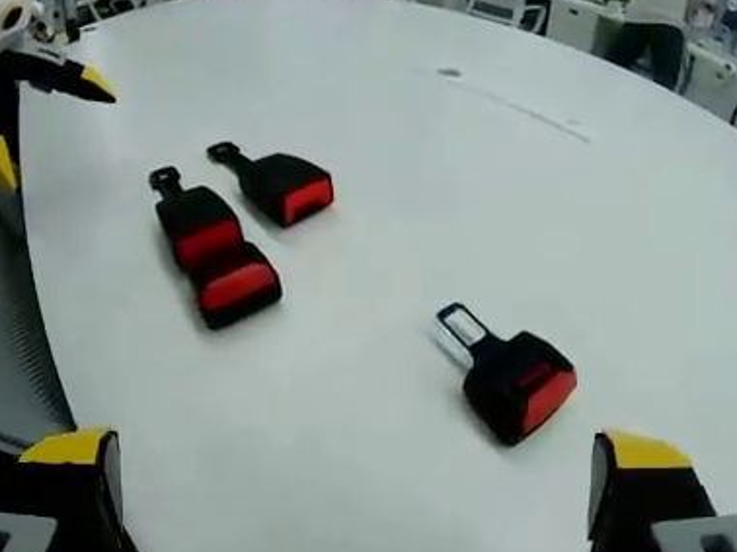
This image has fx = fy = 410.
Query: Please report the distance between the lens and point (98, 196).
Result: 35.5 centimeters
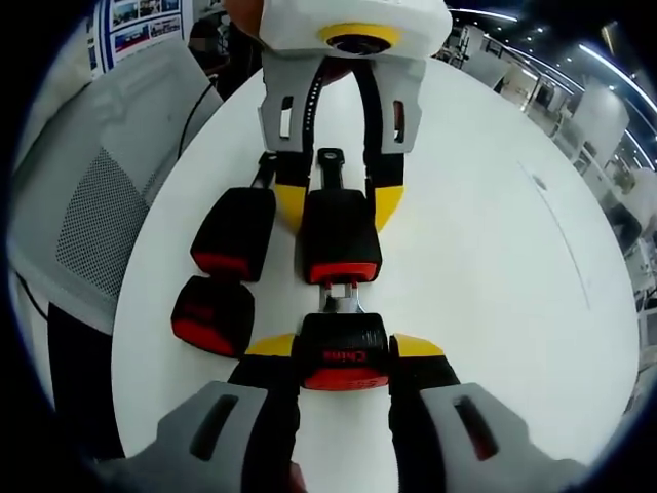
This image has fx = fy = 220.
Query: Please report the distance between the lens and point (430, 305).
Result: 15.8 centimeters
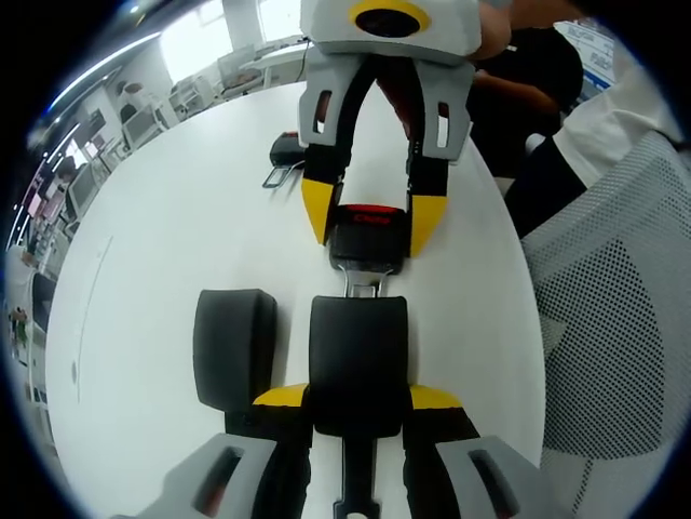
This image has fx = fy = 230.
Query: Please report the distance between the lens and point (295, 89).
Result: 35.4 centimeters
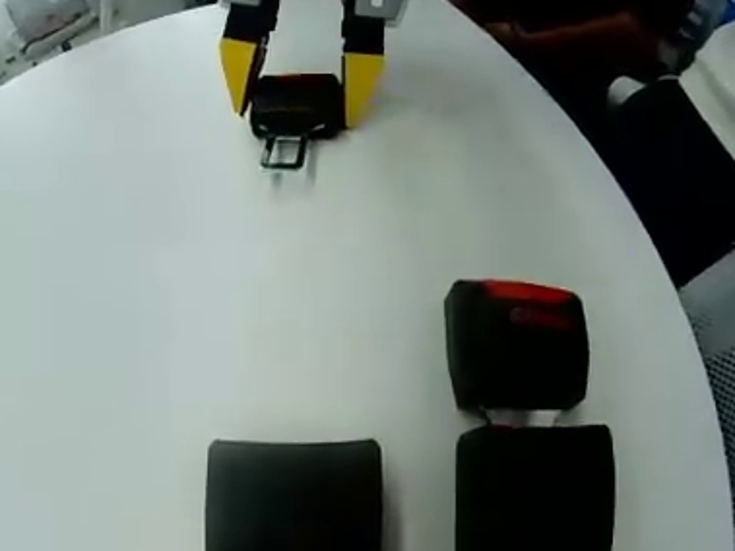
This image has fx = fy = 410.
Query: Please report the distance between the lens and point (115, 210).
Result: 19.7 centimeters
